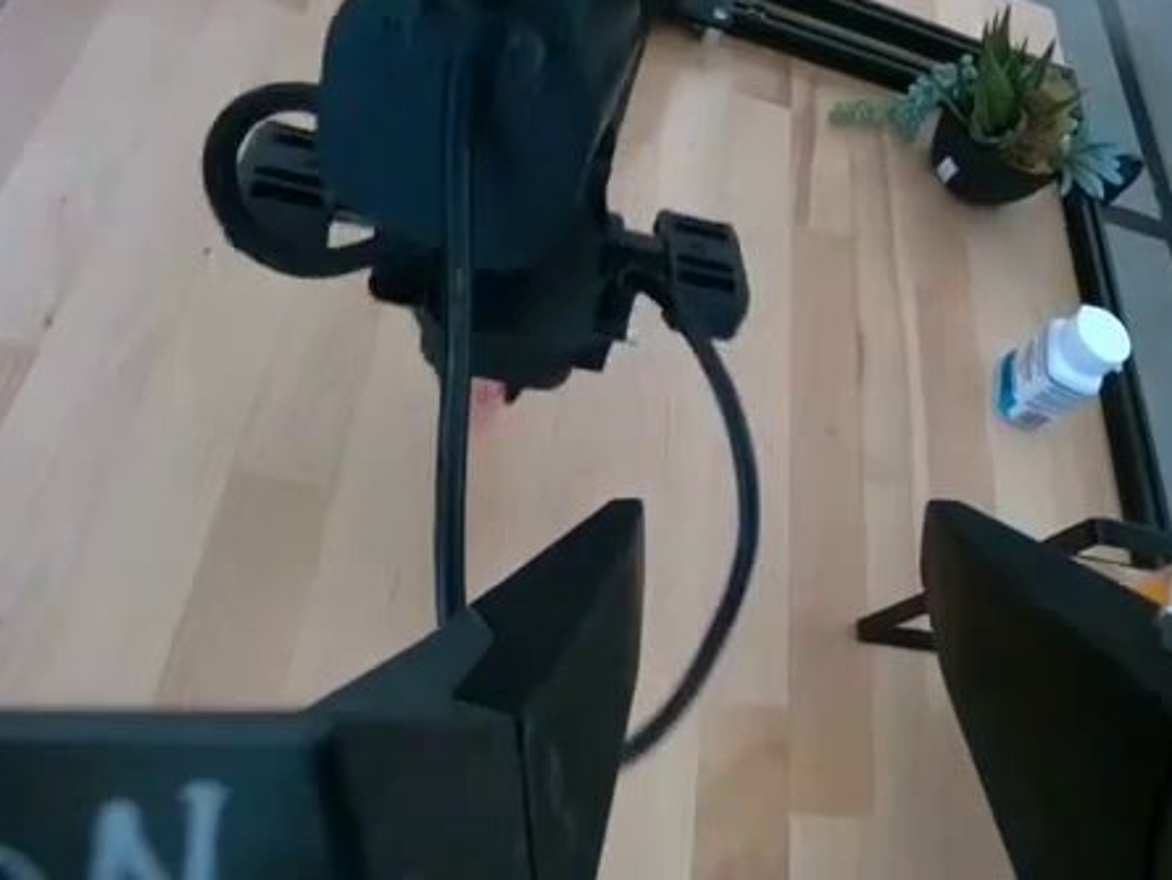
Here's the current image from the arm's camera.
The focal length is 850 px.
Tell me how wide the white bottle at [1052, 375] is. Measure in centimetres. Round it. About 5 cm across.
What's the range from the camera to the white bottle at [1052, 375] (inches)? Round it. Approximately 21 in.
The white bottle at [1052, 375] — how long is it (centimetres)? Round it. It measures roughly 9 cm.
